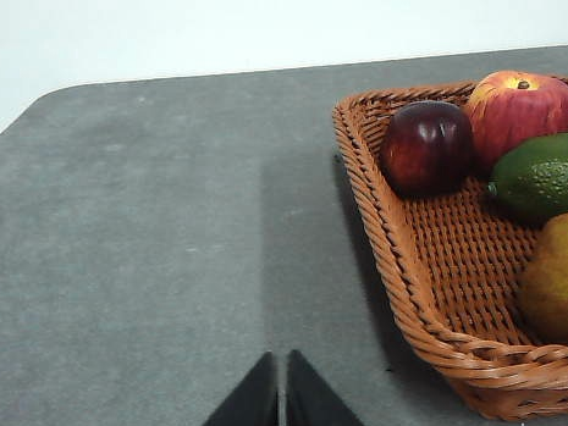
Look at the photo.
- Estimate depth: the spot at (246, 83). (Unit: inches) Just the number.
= 26
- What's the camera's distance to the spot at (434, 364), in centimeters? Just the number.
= 20
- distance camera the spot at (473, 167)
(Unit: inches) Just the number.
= 16
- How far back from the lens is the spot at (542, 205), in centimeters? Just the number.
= 33
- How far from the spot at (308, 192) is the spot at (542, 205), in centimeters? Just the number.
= 17
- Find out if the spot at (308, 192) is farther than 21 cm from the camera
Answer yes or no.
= yes
